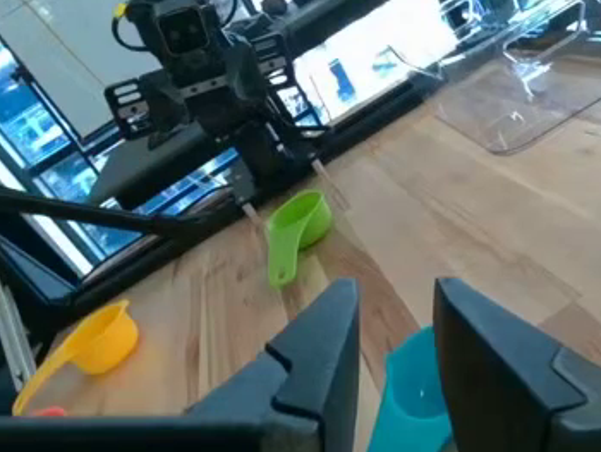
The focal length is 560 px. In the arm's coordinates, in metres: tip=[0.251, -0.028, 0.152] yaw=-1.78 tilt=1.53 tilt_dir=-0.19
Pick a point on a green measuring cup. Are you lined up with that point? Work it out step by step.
Green measuring cup: at (297, 226)
Spot straight below the gripper: below the picture
Gap right in the picture ≈ -0.134 m
Gap up in the picture ≈ 0.394 m
Picture right, in the arm's axes = (cos(yaw), sin(yaw)) = (cos(-1.78), sin(-1.78)) = (-0.208, -0.978)
Picture up, in the arm's axes = (-sin(yaw), cos(yaw)) = (0.978, -0.208)
Move = gap right × picture right + gap up × picture up = -0.134 × (-0.208, -0.978) + 0.394 × (0.978, -0.208) = (0.413, 0.049) m
Goal = tip + move = (0.251, -0.028) + (0.413, 0.049) = (0.664, 0.021) m
Length of the move = √(0.413² + 0.049²) = 0.416 m
Lined up (within 0.02 m)? 0.416 ≥ 0.02, so no
